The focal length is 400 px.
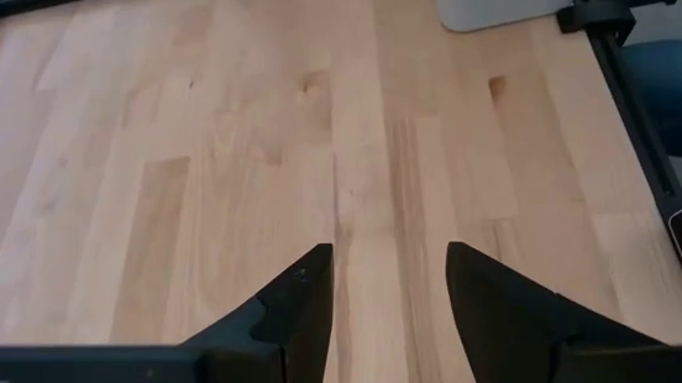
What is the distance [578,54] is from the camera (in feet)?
1.113

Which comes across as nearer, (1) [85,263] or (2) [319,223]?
(2) [319,223]

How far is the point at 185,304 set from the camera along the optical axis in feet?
1.046

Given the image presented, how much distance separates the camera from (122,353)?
0.118 feet

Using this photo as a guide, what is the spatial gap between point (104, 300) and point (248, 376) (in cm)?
35.3

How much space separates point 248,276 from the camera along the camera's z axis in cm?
31.7

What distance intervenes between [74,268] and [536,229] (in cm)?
38.7

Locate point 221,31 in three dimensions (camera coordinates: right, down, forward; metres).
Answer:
(-0.135, -0.182, 0.459)

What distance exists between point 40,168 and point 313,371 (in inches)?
18.45

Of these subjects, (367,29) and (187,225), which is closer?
(187,225)

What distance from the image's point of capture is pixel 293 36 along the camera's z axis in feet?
1.407

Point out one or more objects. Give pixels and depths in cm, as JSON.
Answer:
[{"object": "white container", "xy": [498, 0], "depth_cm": 34.3}]

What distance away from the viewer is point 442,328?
0.267 meters

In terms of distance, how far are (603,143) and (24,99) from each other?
2.009ft

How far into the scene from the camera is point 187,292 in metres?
0.324

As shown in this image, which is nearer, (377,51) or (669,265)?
(669,265)

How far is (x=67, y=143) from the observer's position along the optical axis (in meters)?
0.434

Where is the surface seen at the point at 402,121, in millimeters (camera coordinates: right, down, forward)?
(54, -61, 350)
